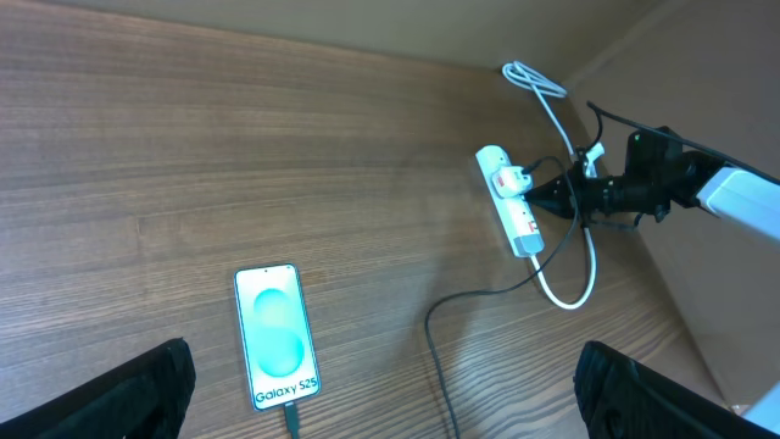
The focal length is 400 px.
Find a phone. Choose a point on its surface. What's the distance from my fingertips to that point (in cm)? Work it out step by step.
Where the fingertips would meet: pixel (386, 360), depth ≈ 9.5 cm
Phone: pixel (283, 372), depth ≈ 41.0 cm
Forward = object depth - fingertip depth = 41.0 - 9.5 = 31.5 cm
Right of the fingertips ≈ -11.1 cm
Down from the fingertips ≈ 12.5 cm
Distance = √(forward² + right² + down²) = √(31.5² + (-11.1)² + 12.5²) = 35.7 cm
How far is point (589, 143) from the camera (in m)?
0.94
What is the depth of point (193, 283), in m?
0.41
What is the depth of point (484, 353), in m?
0.55
